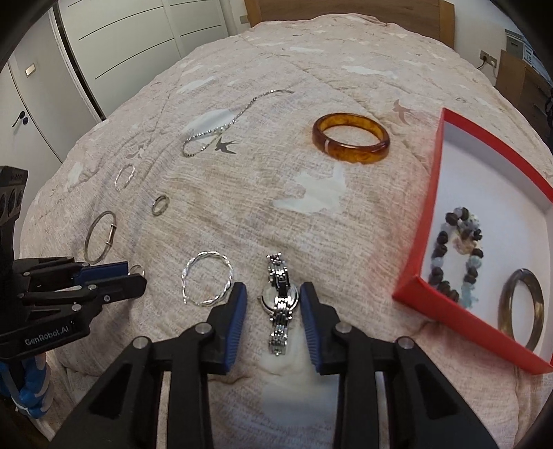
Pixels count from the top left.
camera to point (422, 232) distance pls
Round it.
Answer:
Somewhere near 10 cm.
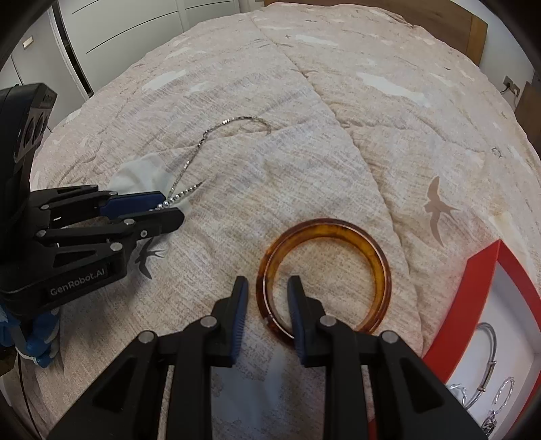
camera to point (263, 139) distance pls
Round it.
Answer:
Somewhere near 15 cm.
